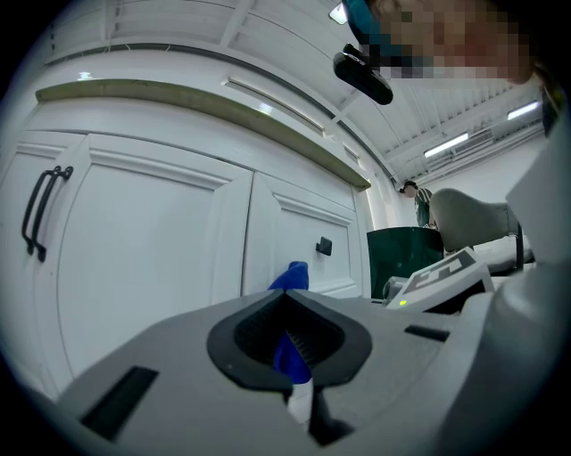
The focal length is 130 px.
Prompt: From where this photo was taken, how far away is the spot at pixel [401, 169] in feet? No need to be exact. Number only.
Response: 9

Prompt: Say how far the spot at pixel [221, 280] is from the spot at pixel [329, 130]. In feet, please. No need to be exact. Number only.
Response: 8

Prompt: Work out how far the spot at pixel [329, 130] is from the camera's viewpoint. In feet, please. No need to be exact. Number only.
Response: 6

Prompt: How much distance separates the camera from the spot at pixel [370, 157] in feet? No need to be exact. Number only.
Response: 8

